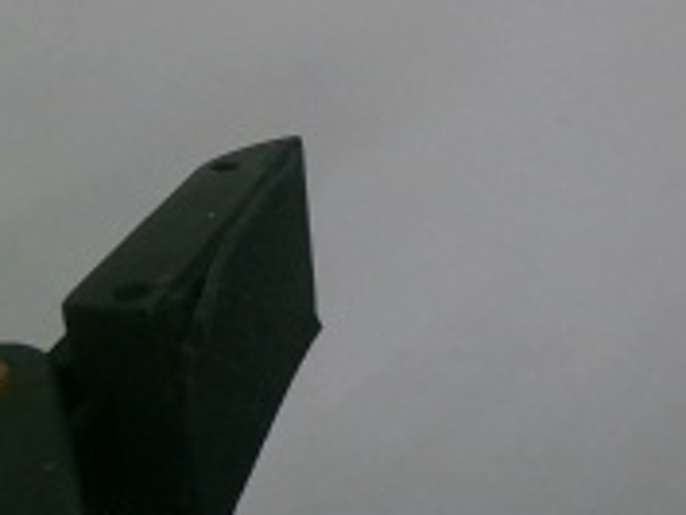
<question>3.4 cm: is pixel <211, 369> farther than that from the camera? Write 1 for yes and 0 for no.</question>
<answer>1</answer>
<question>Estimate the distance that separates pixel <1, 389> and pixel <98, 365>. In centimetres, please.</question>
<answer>0.7 cm</answer>
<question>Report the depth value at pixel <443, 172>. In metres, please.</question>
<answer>0.225 m</answer>
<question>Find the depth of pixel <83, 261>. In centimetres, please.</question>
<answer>20.6 cm</answer>
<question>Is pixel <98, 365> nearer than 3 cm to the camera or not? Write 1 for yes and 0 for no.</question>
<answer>0</answer>
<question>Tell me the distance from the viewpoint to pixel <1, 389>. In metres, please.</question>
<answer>0.072 m</answer>
